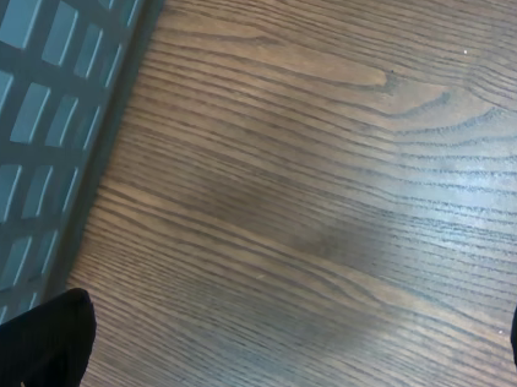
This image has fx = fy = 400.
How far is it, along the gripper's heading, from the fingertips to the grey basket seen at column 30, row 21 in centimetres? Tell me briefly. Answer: Approximately 9.1 centimetres.
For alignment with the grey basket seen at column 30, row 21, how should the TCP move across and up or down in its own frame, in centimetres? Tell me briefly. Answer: Move 10.2 centimetres left and 5.7 centimetres up.
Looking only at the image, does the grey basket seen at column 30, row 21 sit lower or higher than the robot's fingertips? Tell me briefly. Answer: In the image, the grey basket seen at column 30, row 21 appears higher than the robot's fingertips.
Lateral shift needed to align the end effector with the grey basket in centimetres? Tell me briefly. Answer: Estimate: 10.2 centimetres left.
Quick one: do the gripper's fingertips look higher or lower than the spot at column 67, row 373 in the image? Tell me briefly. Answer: In the image, the gripper's fingertips appear higher than the spot at column 67, row 373.
